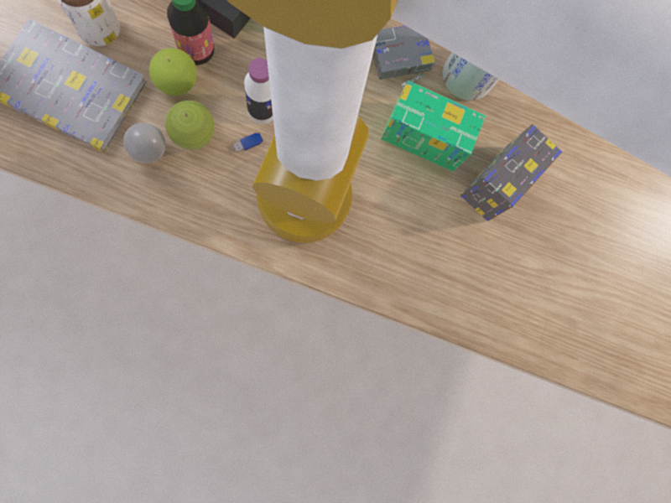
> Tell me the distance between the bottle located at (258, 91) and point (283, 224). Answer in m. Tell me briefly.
Best guess: 0.186 metres.
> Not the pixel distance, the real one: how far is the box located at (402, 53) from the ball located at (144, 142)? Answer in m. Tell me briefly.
About 0.418 metres apart.
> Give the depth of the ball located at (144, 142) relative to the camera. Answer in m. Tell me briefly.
Looks like 0.761 metres.
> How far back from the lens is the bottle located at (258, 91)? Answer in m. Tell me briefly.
Roughly 0.744 metres.
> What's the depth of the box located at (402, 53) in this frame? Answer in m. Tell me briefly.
The camera is 0.862 metres from the box located at (402, 53).
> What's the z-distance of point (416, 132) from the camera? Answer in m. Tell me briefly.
0.790 metres, roughly.
